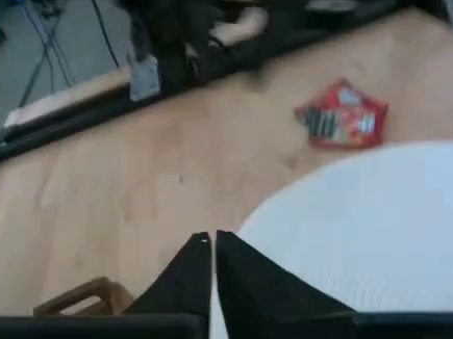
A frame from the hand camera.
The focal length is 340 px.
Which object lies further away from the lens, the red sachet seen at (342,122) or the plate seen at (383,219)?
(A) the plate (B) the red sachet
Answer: B
